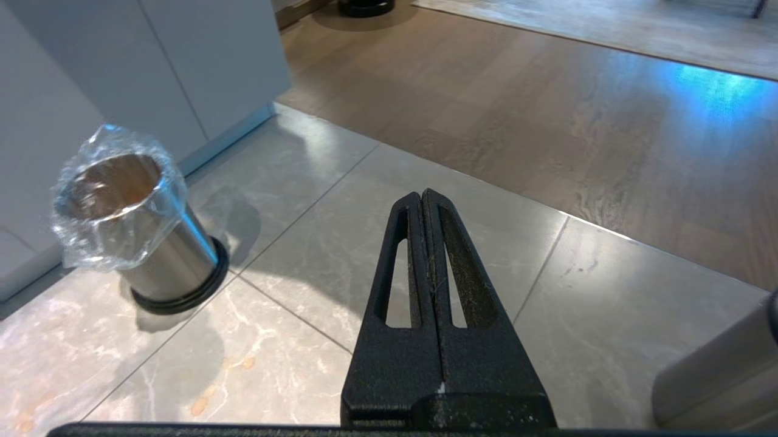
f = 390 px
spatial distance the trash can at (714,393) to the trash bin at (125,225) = 38.4 inches
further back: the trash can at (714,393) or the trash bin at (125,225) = the trash bin
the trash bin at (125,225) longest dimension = 15.1 inches
